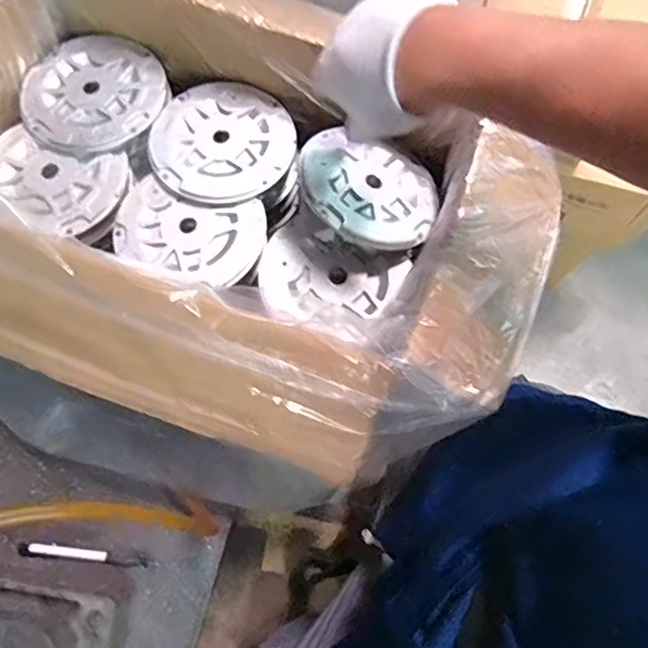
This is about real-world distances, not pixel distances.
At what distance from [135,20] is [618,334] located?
4.017 feet

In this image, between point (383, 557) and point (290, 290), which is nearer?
point (290, 290)

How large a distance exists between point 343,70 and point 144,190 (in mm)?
251

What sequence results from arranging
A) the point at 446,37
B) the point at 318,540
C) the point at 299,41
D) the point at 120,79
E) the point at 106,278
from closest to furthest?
1. the point at 446,37
2. the point at 106,278
3. the point at 299,41
4. the point at 120,79
5. the point at 318,540

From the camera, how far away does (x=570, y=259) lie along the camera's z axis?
1349 mm

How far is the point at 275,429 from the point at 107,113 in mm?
339

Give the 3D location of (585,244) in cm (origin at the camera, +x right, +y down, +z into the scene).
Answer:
(62.0, -18.7, 132.9)

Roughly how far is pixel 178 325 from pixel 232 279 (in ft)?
0.290

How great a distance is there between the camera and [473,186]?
0.460 metres

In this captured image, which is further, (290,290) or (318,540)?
(318,540)

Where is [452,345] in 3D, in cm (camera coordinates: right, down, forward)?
(10.2, 1.7, 44.2)

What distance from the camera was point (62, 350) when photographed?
1.572 feet

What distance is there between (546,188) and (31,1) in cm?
49.7

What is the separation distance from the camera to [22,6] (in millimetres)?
510

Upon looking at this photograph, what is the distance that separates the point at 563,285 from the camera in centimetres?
136.1

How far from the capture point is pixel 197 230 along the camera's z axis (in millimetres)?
521

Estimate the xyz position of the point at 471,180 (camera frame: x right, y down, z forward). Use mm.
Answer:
(121, -118, 463)

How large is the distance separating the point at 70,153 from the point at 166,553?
0.405 meters

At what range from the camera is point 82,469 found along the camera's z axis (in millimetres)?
603

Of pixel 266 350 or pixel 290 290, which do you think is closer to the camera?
pixel 266 350

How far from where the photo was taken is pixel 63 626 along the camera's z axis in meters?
0.523

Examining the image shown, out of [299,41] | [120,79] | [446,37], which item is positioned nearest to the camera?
[446,37]

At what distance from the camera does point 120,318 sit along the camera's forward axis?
1.454 ft
